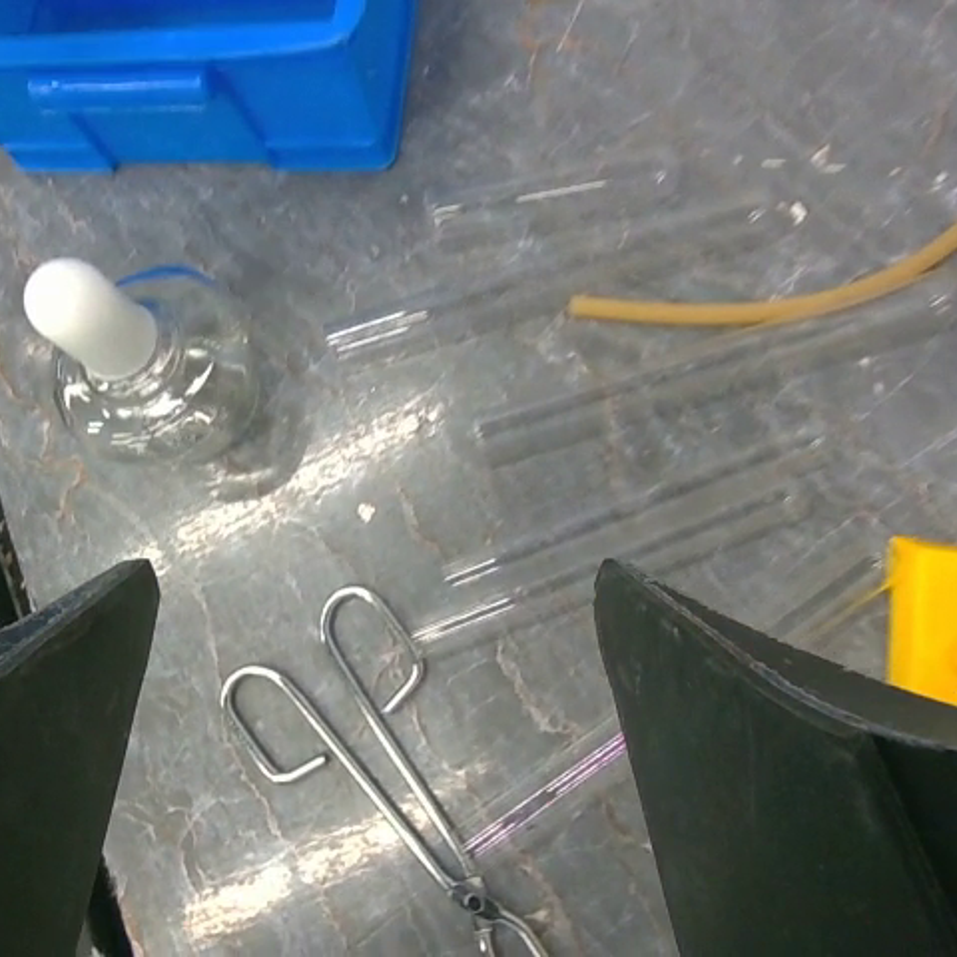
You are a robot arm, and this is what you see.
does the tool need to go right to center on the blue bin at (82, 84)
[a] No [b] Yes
a
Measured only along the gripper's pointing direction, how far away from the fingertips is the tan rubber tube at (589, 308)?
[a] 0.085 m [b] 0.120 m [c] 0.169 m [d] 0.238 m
c
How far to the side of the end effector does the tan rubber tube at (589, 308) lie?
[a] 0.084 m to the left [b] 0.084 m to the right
b
